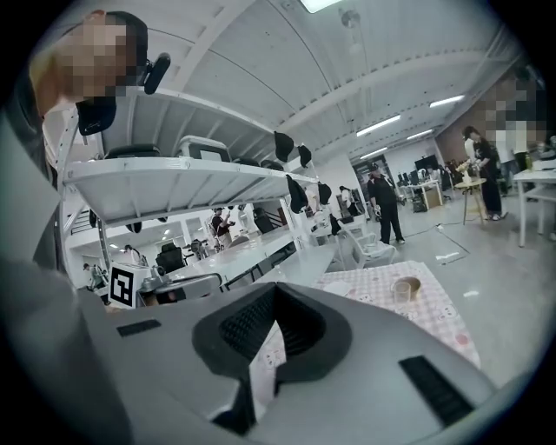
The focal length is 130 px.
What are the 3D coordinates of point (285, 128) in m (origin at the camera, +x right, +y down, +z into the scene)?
(0.122, -1.774, 2.229)

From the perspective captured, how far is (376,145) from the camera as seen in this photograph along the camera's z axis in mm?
3930

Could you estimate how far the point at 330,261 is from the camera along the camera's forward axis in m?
1.171

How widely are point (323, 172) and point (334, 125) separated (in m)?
2.290

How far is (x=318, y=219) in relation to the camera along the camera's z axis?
1.204 m

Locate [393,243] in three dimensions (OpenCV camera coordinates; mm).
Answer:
(2175, 457, 2013)

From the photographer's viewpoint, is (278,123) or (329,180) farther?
(329,180)

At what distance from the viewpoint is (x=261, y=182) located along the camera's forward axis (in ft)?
3.077

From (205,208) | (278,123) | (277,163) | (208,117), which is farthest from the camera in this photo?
(278,123)

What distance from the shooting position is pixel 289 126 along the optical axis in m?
2.174

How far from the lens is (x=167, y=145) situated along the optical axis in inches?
26.24

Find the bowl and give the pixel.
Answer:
(408, 284)

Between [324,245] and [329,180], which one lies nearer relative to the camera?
[324,245]

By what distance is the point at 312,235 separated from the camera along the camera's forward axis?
6.495 feet

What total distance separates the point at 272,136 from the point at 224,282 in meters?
1.161

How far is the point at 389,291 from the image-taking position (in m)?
0.453

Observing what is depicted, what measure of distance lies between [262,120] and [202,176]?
6.812ft

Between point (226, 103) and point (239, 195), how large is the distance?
1.478 metres
